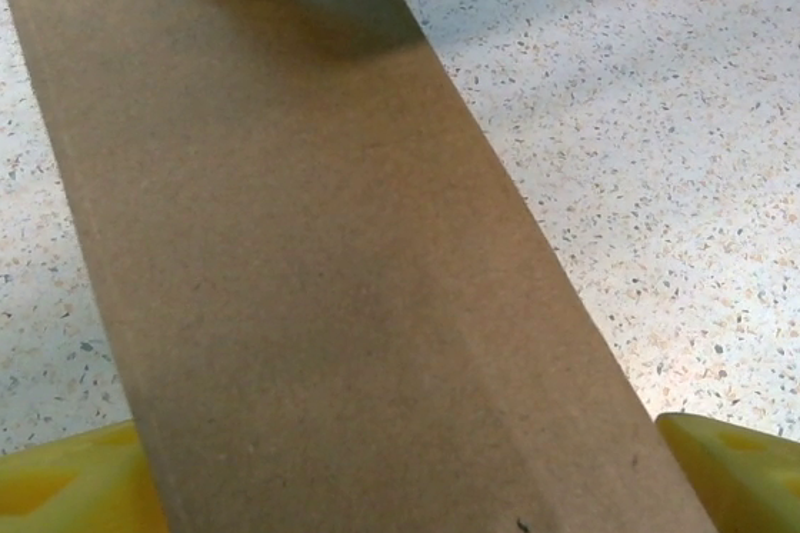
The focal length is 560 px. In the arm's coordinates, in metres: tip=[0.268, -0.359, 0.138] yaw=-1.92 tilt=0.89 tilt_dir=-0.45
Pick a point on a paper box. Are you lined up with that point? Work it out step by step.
Paper box: pixel (322, 252)
Going straight down, the gripper lands at: (427, 440)
Offset right in the image ≈ -0.017 m
Offset up in the image ≈ 0.020 m
Image right, in the arm's axes = (cos(yaw), sin(yaw)) = (cos(-1.92), sin(-1.92)) = (-0.342, -0.940)
Image up, in the arm's axes = (-sin(yaw), cos(yaw)) = (0.940, -0.342)
Move = offset right * image right + offset up * image up = -0.017 * (-0.342, -0.940) + 0.020 * (0.940, -0.342) = (0.025, 0.009) m
New position = tip + move = (0.268, -0.359) + (0.025, 0.009) = (0.293, -0.350) m
Distance to move = sqrt(0.025^2 + 0.009^2) = 0.027 m
Lined up (within 0.02 m)? 0.027 >= 0.02, so no
